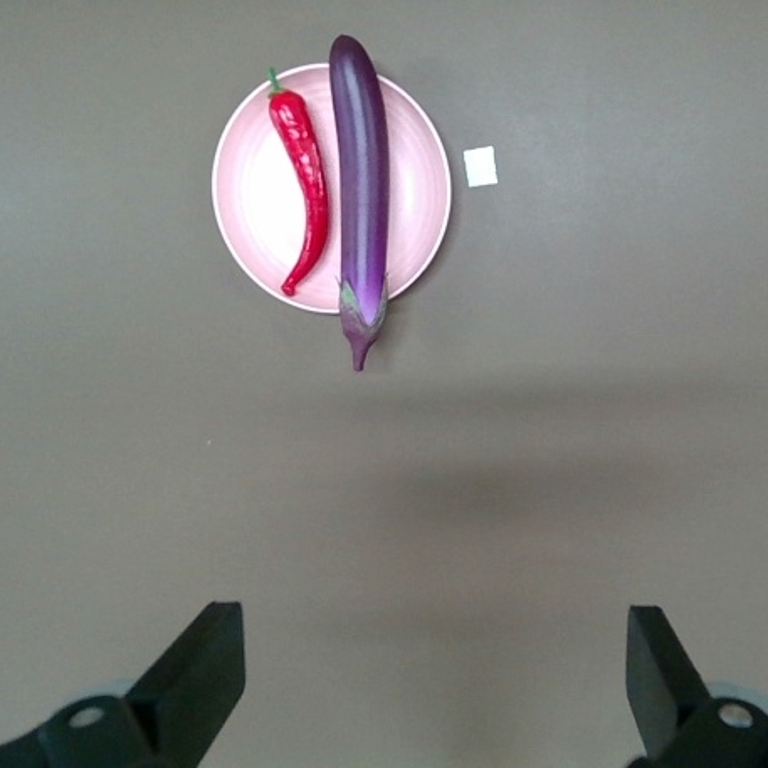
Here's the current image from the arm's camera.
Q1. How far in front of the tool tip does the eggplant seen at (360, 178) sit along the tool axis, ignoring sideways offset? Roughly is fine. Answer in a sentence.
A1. Depth-wise, along the approach, the eggplant seen at (360, 178) lies in front of the fingers by 34 centimeters.

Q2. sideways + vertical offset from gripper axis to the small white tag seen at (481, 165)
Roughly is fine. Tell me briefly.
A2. Move the gripper 1 centimeter right and 20 centimeters up.

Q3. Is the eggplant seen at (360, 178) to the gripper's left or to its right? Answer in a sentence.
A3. The side of the gripper that the eggplant seen at (360, 178) is on is the left.

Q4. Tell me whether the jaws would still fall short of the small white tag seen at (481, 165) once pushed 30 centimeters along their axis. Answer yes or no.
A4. yes

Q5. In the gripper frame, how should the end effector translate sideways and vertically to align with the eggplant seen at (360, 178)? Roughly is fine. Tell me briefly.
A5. It's 8 centimeters left and 18 centimeters up.

